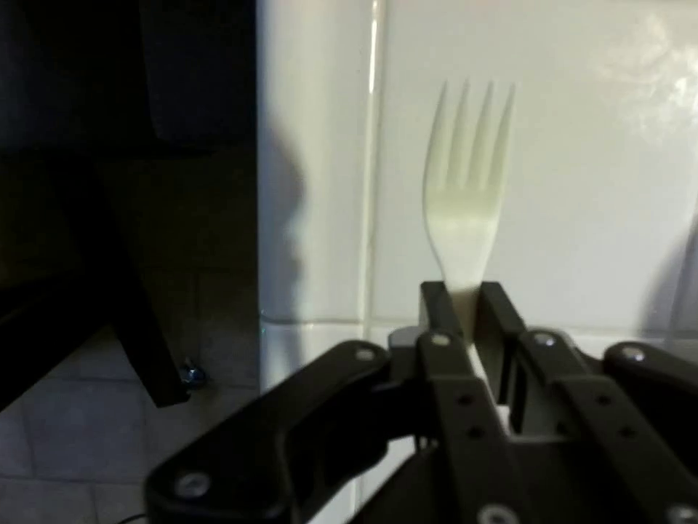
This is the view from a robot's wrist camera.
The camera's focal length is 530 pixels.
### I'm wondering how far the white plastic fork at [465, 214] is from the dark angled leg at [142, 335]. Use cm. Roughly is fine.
114cm

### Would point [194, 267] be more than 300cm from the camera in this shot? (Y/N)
N

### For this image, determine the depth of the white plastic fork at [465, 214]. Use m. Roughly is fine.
0.16m

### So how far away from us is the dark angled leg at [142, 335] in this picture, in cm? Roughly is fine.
118cm

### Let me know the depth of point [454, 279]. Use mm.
162mm

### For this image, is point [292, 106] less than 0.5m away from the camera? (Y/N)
Y

